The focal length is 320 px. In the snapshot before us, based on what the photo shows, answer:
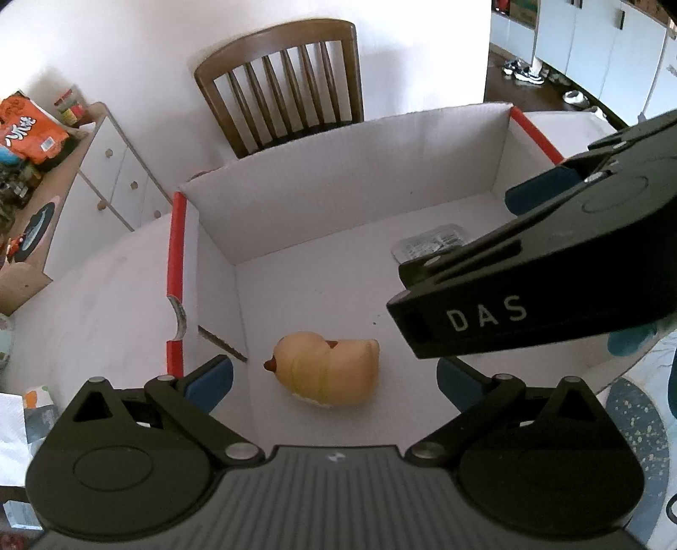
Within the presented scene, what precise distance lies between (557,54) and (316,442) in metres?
2.628

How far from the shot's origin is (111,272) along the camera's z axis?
13.02 inches

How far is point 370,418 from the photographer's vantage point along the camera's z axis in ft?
0.701

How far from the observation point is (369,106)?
3.215ft

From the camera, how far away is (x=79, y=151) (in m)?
0.527

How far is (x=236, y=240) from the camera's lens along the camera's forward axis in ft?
0.873

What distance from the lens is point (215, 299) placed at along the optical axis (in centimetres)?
22.3

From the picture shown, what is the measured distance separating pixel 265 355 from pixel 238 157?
0.832 meters

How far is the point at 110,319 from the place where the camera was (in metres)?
0.296

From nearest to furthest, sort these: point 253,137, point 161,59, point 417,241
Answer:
1. point 417,241
2. point 161,59
3. point 253,137

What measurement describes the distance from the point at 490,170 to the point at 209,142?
0.912 metres

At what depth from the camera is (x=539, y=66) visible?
5.364 feet

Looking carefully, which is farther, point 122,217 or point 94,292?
point 122,217

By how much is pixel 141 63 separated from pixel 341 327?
2.932 feet

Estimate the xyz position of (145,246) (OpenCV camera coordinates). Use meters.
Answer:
(-0.233, -0.043, 0.338)

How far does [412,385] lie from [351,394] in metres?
0.055

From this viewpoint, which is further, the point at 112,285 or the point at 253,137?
the point at 253,137

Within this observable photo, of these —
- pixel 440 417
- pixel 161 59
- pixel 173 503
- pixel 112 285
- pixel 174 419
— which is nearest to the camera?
pixel 173 503

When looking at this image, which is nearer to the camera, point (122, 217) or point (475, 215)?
point (475, 215)

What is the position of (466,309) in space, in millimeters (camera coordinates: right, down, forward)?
(29, 6, 66)

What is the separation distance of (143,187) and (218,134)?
290 millimetres

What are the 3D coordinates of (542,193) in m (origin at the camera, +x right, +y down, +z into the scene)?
(0.115, -0.049, 0.144)

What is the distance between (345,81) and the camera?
80.9cm
